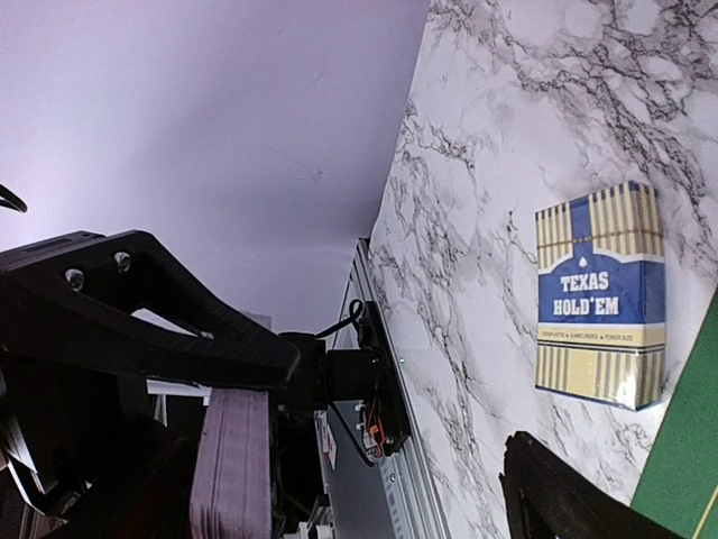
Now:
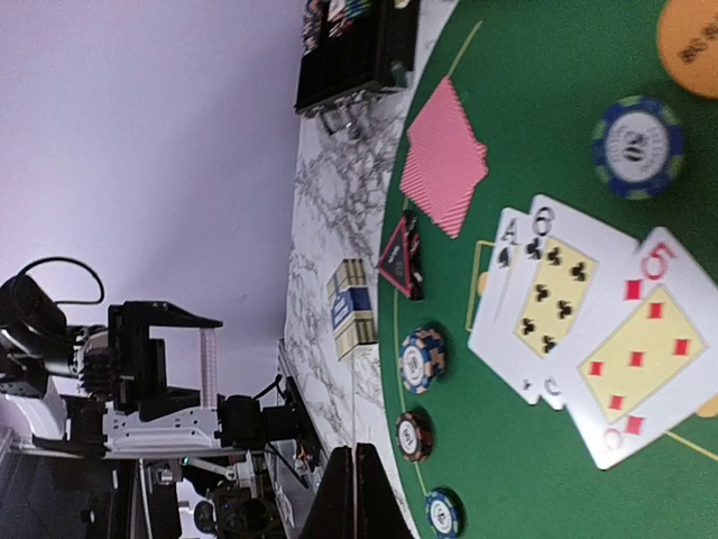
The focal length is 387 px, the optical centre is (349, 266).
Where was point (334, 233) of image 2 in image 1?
[549, 104]
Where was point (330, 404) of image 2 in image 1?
[456, 402]
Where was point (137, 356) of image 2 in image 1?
[51, 409]
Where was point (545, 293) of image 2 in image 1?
out of view
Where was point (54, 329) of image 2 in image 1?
out of view
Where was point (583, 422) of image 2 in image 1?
out of view
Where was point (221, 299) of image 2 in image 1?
[285, 174]
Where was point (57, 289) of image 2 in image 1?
[51, 153]
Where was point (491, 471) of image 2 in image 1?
out of view
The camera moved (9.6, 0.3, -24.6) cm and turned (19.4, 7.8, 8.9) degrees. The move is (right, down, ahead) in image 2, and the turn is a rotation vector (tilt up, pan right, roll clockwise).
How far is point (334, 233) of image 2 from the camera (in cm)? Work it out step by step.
Same point in image 1: (549, 104)
Lens distortion: too large to triangulate
Depth by eye ≈ 47.9 cm
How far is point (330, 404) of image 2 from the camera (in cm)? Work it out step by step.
Same point in image 1: (456, 402)
Lens distortion: too large to triangulate
Depth by eye ≈ 49.4 cm
